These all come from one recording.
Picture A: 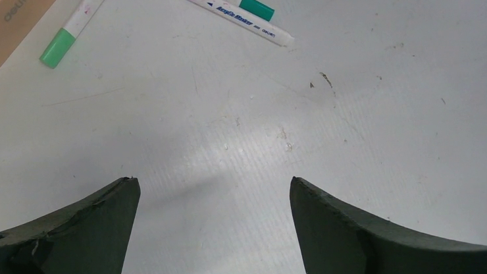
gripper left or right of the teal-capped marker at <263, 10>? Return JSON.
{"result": "left"}
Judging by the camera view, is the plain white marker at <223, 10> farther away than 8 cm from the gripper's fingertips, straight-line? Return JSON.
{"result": true}
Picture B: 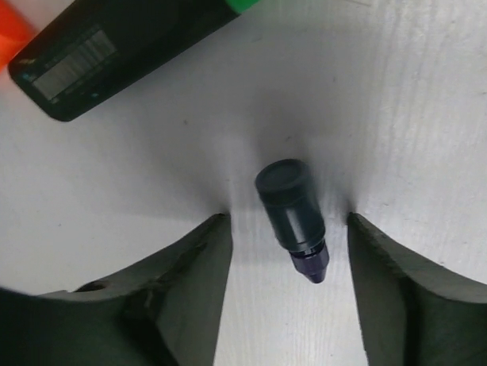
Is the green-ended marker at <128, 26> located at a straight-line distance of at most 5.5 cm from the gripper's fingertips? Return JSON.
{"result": false}
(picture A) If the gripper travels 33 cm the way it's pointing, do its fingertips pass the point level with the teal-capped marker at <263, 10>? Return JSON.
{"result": true}
